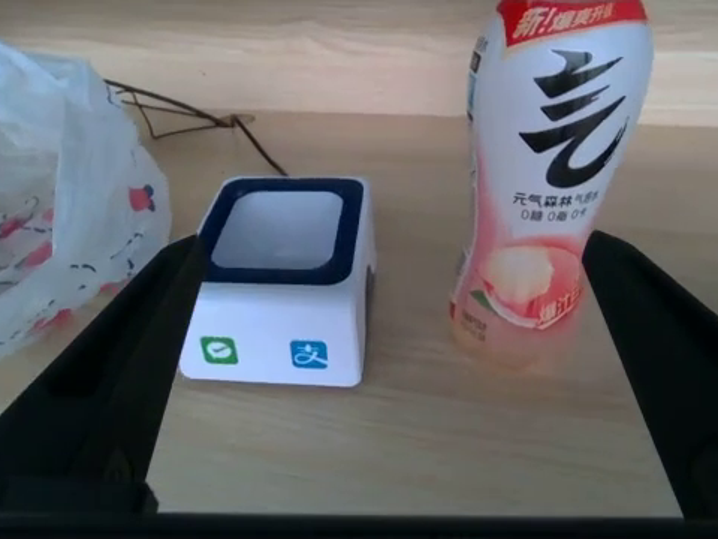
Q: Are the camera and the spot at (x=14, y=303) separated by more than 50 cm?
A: no
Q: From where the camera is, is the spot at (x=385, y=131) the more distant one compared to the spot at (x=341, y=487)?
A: yes
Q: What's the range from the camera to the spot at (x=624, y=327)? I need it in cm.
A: It's roughly 10.5 cm from the lens.
